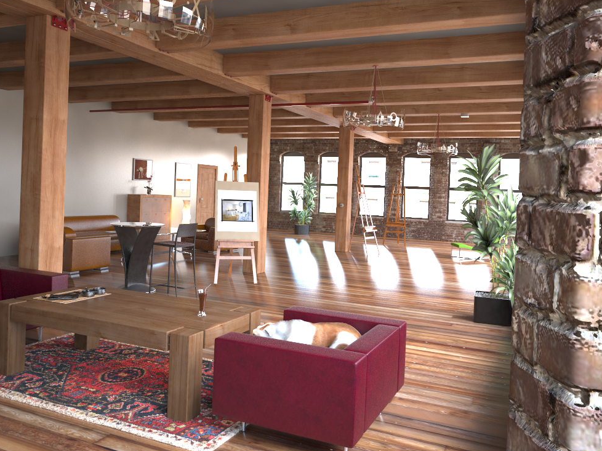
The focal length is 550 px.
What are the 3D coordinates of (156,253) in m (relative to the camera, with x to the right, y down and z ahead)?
(-2.83, 0.55, 10.72)

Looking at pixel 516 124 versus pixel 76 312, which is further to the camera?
pixel 516 124

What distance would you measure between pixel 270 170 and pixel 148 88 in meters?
9.58

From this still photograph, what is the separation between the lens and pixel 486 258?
13163mm

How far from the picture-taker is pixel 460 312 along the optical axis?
22.8ft

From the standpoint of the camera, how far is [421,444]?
327 cm

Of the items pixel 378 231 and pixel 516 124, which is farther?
pixel 378 231

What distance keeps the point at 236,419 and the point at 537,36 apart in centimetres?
282

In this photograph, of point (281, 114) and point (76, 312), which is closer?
point (76, 312)

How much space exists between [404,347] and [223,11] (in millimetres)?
4133

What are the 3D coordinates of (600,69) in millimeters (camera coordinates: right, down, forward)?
(357, -186, 641)

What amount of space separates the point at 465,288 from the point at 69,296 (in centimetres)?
636

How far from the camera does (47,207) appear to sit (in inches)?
213

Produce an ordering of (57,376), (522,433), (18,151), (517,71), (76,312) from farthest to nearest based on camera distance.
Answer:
(18,151) → (517,71) → (57,376) → (76,312) → (522,433)

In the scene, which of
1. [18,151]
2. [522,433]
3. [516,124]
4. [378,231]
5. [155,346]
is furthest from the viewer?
[378,231]

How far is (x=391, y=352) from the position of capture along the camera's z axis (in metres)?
3.44

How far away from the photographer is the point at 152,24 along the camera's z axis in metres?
3.22

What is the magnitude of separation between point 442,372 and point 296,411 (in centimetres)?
202

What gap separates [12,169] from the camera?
10367 mm

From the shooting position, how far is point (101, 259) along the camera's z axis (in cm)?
914

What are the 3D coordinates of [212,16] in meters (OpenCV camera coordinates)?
(-0.50, -1.17, 3.01)

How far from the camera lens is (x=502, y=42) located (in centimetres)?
622

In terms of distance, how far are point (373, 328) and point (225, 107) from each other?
782 centimetres
